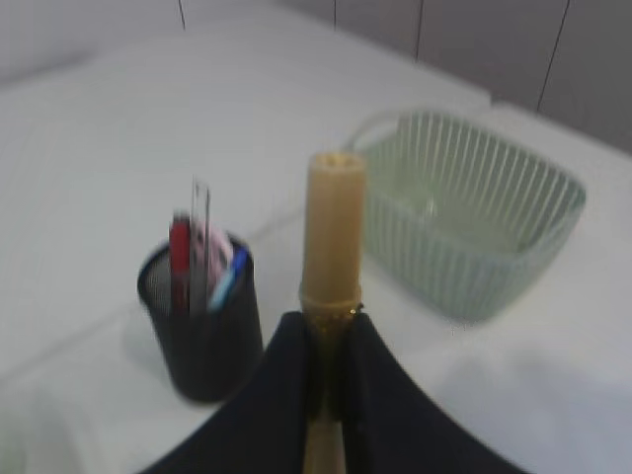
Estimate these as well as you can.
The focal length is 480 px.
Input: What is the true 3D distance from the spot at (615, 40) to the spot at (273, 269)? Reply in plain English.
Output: From the spot at (615, 40) to the spot at (273, 269) it is 96.2 centimetres.
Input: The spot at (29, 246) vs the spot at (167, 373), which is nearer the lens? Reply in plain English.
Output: Comparing the spot at (29, 246) with the spot at (167, 373), the nearer to the camera is the spot at (167, 373).
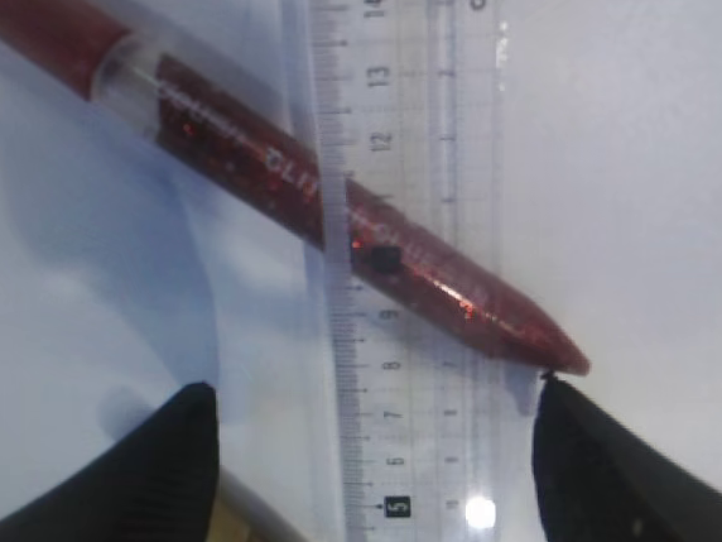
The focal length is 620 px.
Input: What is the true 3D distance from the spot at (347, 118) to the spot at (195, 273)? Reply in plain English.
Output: From the spot at (347, 118) to the spot at (195, 273) it is 4.3 centimetres.
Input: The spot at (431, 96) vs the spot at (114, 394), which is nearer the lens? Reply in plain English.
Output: Comparing the spot at (431, 96) with the spot at (114, 394), the nearer to the camera is the spot at (431, 96).
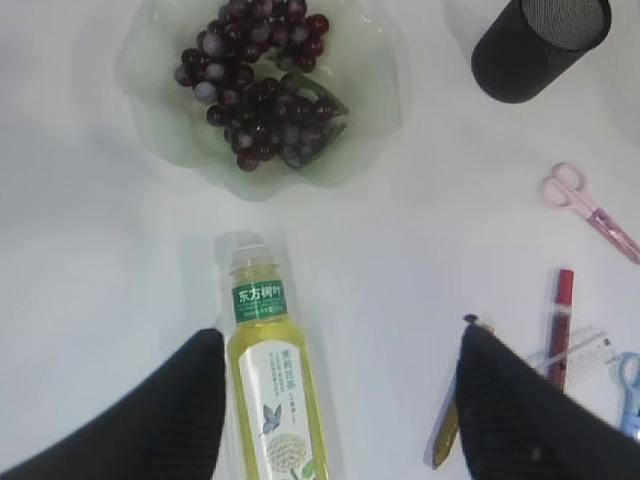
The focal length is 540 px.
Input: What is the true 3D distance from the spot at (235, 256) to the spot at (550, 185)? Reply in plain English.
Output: From the spot at (235, 256) to the spot at (550, 185) it is 31.1 centimetres.
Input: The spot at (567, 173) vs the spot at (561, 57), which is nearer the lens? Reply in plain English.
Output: Comparing the spot at (567, 173) with the spot at (561, 57), the nearer to the camera is the spot at (561, 57).
